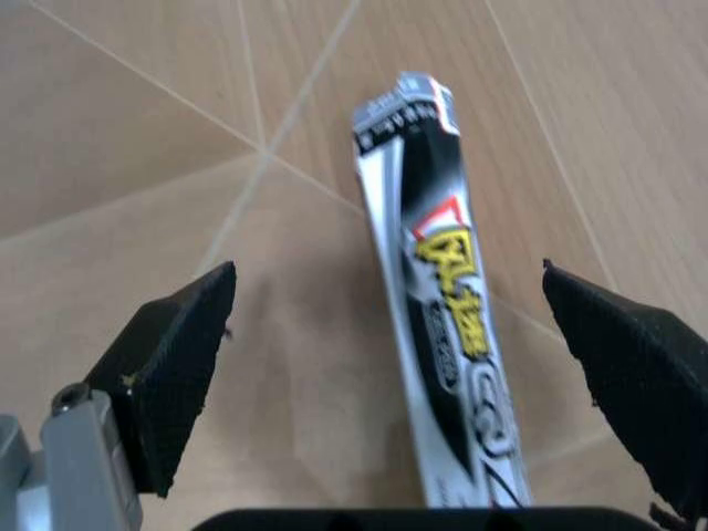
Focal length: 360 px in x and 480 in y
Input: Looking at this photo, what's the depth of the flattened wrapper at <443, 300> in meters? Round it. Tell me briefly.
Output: I'd say 0.13 m.
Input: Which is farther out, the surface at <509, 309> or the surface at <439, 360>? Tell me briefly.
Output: the surface at <509, 309>
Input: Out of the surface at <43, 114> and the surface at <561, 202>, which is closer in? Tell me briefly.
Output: I'd say the surface at <561, 202>.
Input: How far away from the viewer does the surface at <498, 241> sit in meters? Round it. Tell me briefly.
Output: I'd say 0.17 m.
